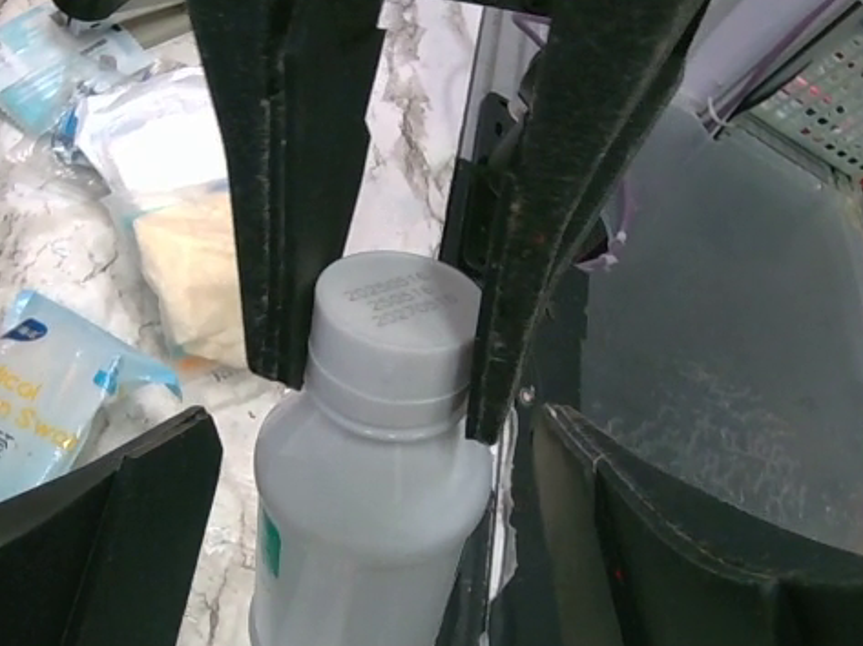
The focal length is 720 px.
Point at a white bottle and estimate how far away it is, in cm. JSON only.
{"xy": [371, 477], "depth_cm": 11.6}
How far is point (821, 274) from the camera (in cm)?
76.6
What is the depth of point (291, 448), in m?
0.12
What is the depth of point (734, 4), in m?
0.69
